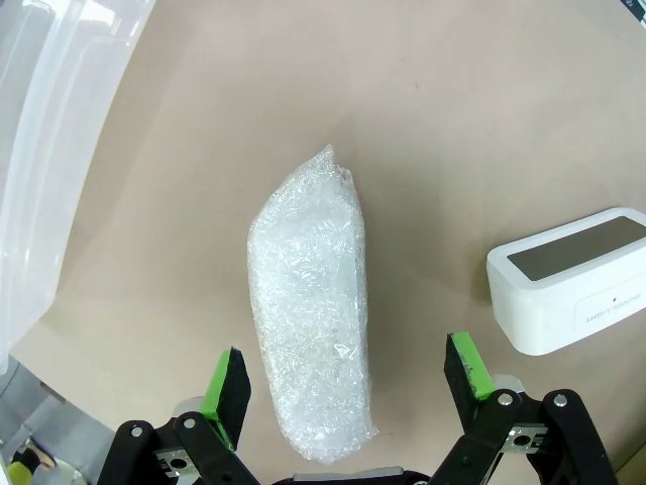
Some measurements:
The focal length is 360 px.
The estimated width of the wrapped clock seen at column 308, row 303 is 0.058 m.
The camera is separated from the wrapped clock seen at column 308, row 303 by 0.171 m.
